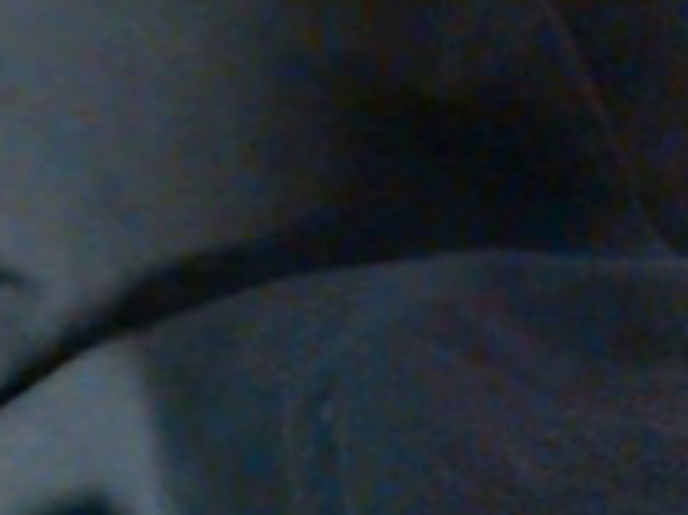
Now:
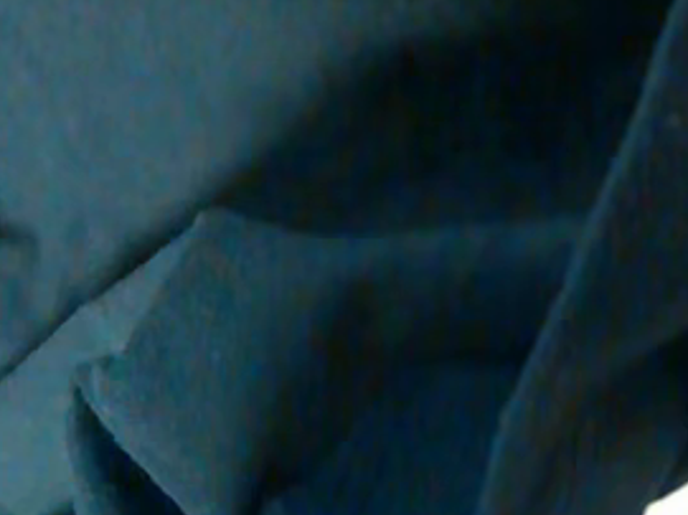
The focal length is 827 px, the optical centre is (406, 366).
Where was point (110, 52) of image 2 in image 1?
[118, 128]
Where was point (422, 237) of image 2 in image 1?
[403, 264]
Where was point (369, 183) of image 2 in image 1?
[352, 228]
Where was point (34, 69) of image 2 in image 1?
[36, 142]
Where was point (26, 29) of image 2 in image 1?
[31, 108]
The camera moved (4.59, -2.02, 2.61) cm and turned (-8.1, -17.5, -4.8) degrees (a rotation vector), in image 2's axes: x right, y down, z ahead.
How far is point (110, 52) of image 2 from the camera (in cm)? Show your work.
Match in image 1: (118, 128)
Lens distortion: small
With the camera's turn undone = (118, 128) rotated by (8.1, 17.5, 4.8) degrees = (399, -2)
Parallax in x = 399 − 110 = 289 px
Pixels from centre = 399 − 406 = -7 px
Depth = (focal length × move right − pixels from centre × move ahead) ÷ parallax = (827 × 4.59 − (-7) × 2.61) ÷ 289 = (3795.93 − (-18.27)) ÷ 289 = 3814.2 ÷ 289 = 13.2 cm
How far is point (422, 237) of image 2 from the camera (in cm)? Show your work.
Match in image 1: (403, 264)
Lens distortion: small
With the camera's turn undone = (403, 264) rotated by (8.1, 17.5, 4.8) degrees = (682, 145)
Parallax in x = 682 − 422 = 260 px
Pixels from centre = 682 − 406 = 276 px
Depth = (focal length × move right − pixels from centre × move ahead) ÷ parallax = (827 × 4.59 − 276 × 2.61) ÷ 260 = (3795.93 − 720.36) ÷ 260 = 3075.57 ÷ 260 = 11.8 cm
